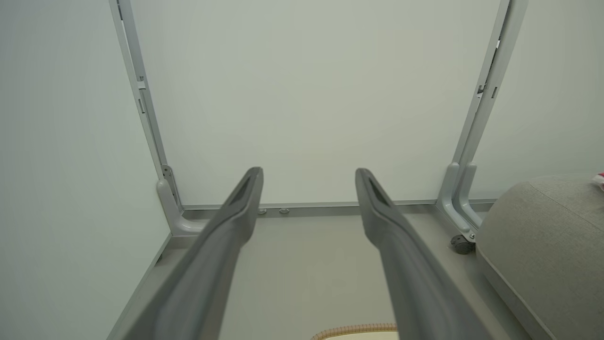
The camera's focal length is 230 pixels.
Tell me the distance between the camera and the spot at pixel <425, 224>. about 82.7 cm
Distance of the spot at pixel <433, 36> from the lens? about 59.0 cm
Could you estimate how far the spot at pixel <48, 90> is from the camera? about 30.7 cm
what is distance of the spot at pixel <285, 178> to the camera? about 74.8 cm
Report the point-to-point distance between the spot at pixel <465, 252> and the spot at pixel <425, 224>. about 14.9 cm
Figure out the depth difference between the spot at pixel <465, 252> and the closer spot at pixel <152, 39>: about 17.0 cm
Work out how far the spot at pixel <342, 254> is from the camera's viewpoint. about 70.1 cm
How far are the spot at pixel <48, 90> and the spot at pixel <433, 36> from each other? about 78.6 cm
